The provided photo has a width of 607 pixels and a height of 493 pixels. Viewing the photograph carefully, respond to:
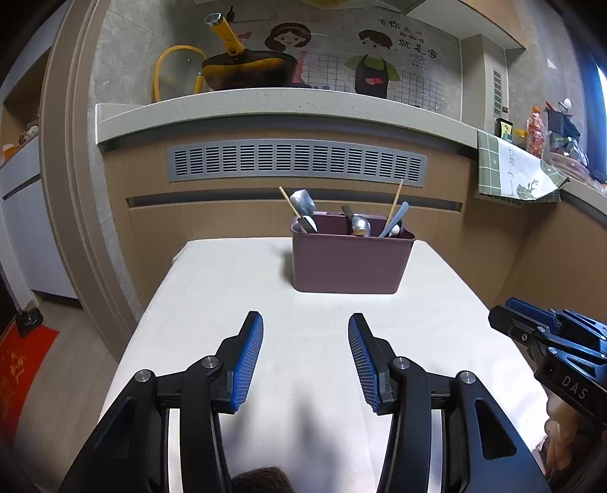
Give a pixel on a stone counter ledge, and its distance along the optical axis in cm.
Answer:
[266,110], 37.7 cm

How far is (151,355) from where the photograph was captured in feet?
0.77

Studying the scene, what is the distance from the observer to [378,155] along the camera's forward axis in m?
0.46

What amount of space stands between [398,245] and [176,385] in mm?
324

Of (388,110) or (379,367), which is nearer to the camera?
(379,367)

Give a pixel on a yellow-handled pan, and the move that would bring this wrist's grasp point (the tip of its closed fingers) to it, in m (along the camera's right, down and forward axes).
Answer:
(247, 68), offset (-0.152, -0.536, 0.332)

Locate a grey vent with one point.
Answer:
[296, 159]

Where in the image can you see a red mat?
(23, 364)

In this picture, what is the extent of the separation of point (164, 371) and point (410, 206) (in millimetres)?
596

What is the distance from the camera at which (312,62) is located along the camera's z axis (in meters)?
0.75

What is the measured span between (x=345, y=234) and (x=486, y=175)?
42.8 cm

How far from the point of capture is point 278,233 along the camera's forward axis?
0.53 meters

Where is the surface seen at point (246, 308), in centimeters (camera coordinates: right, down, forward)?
(-8.5, 7.7, 33.3)

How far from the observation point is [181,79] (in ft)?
2.00

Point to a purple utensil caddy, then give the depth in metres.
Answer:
[351, 262], 0.341 metres

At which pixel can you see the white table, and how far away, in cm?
(228,288), 36.9 cm

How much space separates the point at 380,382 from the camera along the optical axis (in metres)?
0.07

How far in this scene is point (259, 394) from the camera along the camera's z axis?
21.5 cm

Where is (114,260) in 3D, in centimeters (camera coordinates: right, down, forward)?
(-50.1, 1.2, 46.6)

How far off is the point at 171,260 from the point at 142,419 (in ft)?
1.89

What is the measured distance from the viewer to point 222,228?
51.4 cm

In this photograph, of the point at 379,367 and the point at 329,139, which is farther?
the point at 329,139

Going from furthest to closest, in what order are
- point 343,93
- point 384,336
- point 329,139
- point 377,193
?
point 377,193, point 329,139, point 343,93, point 384,336
